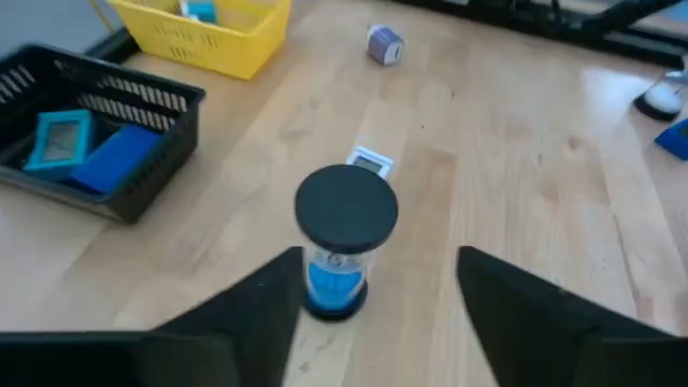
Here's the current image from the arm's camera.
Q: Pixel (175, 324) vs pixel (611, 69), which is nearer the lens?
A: pixel (175, 324)
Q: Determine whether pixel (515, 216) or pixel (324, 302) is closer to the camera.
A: pixel (324, 302)
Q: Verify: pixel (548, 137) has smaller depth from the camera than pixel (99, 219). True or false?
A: false
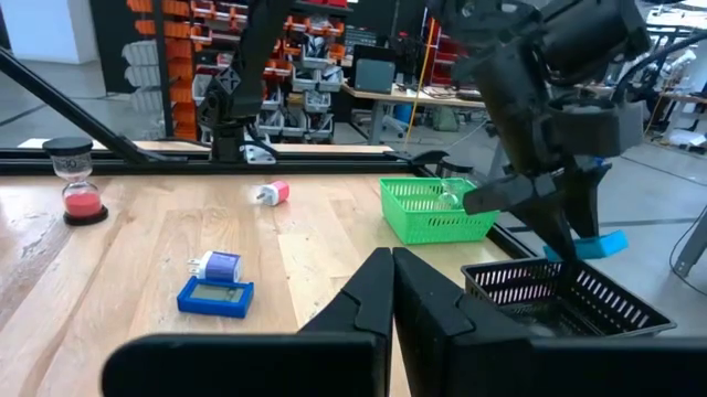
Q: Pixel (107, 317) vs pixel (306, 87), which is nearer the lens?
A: pixel (107, 317)
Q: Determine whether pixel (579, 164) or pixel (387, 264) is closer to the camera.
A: pixel (387, 264)
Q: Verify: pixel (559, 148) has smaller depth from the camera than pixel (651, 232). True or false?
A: true
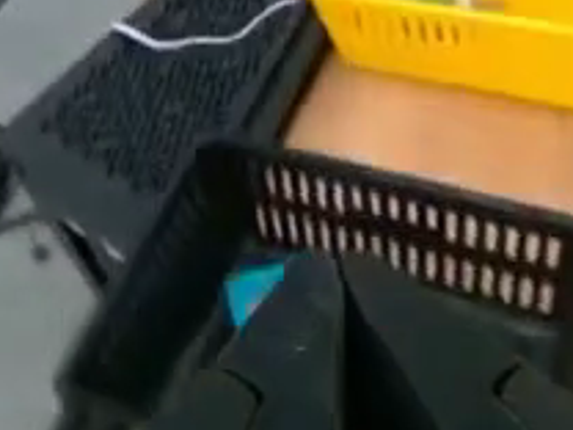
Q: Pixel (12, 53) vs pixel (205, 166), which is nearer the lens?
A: pixel (205, 166)
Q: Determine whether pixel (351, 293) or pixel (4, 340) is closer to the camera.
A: pixel (351, 293)
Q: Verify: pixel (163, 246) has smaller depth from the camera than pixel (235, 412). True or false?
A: false
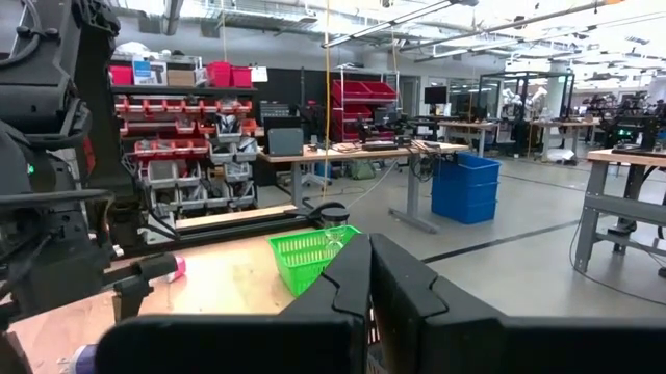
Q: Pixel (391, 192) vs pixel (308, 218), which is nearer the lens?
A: pixel (308, 218)
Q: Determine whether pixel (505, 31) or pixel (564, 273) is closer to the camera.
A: pixel (564, 273)
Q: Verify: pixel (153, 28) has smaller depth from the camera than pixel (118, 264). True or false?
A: false
